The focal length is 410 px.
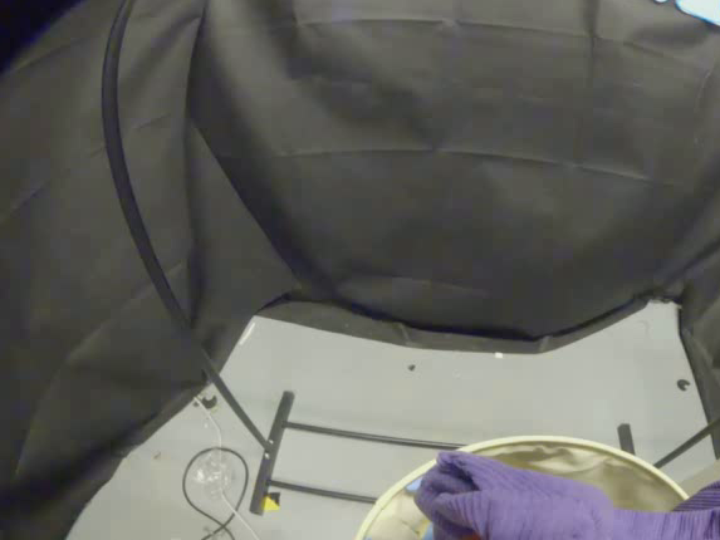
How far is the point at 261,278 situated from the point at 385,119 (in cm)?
58.5

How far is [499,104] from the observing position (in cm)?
81.1

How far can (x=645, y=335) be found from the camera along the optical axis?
3.316 feet

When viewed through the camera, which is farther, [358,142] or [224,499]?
[358,142]

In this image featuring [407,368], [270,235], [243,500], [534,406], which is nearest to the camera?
[243,500]

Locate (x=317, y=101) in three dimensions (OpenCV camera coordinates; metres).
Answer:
(-0.132, -0.451, 0.879)

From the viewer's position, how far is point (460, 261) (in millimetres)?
1011

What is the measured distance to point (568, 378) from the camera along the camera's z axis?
90.5 centimetres

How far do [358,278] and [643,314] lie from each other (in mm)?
955

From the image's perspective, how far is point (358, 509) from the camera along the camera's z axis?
2.219 feet

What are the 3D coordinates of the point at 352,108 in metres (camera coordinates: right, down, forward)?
(-0.046, -0.427, 0.879)

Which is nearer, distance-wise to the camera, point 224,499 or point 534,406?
point 224,499

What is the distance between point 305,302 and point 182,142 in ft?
2.108

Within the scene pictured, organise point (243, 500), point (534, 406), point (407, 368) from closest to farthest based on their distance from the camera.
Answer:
point (243, 500), point (534, 406), point (407, 368)

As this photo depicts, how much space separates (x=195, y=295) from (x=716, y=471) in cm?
126.2

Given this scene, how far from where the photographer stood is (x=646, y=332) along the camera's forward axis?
3.352 ft

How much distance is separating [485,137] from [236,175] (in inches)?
24.56

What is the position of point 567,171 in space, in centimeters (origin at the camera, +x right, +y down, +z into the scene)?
(46.8, -28.7, 84.1)

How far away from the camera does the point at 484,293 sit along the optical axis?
39.99 inches

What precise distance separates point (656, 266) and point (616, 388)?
46.1cm

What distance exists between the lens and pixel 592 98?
746 mm

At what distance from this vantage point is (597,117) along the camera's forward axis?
76.3 centimetres

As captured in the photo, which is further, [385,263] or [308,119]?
[385,263]
